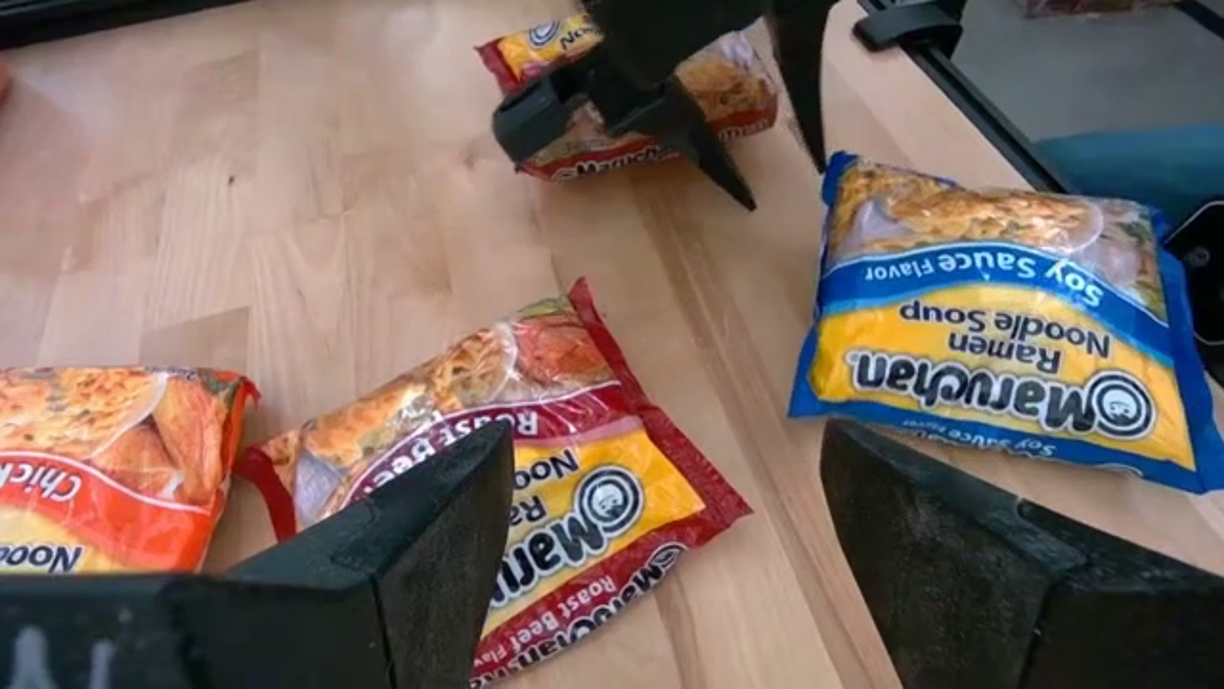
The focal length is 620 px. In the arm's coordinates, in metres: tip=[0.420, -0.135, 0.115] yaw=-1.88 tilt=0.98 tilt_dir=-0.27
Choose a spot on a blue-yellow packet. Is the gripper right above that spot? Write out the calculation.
Blue-yellow packet: pixel (1001, 337)
Spot straight below the gripper: (667, 615)
Error right in the picture ≈ 0.113 m
Error up in the picture ≈ 0.076 m
Picture right, in the arm's axes = (cos(yaw), sin(yaw)) = (cos(-1.88), sin(-1.88)) = (-0.304, -0.953)
Picture up, in the arm's axes = (-sin(yaw), cos(yaw)) = (0.953, -0.304)
Move = error right × picture right + error up × picture up = 0.113 × (-0.304, -0.953) + 0.076 × (0.953, -0.304) = (0.038, -0.131) m
New position = tip + move = (0.420, -0.135) + (0.038, -0.131) = (0.458, -0.266) m
Distance to move = √(0.038² + (-0.131)²) = 0.136 m
Lined up (within 0.02 m)? 0.136 ≥ 0.02, so no
